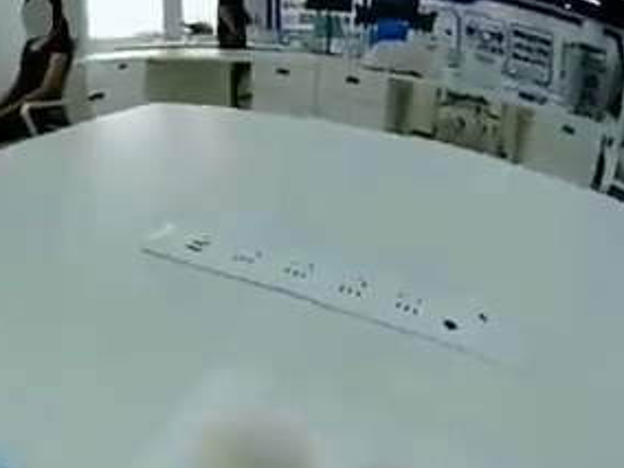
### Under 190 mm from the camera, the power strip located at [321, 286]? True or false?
False

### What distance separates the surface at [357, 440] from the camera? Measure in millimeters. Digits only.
173

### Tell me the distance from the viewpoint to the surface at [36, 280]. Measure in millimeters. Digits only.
297

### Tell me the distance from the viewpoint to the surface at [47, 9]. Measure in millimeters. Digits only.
1983

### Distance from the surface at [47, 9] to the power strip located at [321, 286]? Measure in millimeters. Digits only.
2472

